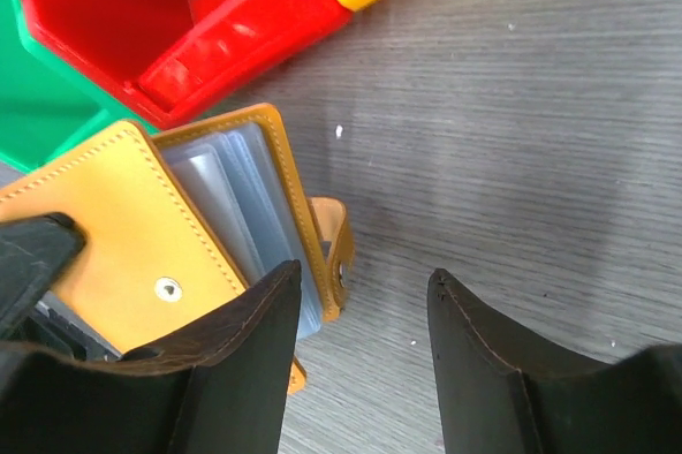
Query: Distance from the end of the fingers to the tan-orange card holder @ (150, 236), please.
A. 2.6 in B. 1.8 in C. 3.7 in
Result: A
